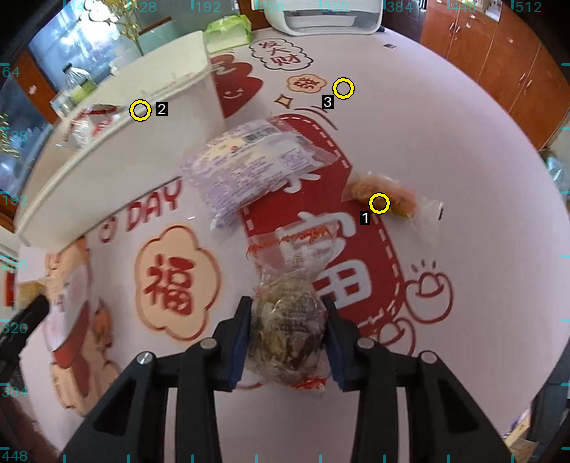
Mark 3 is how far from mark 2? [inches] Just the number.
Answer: 8.8
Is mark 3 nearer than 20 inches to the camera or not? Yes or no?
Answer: Yes.
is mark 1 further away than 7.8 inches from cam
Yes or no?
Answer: No.
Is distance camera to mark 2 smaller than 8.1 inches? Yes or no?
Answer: Yes.
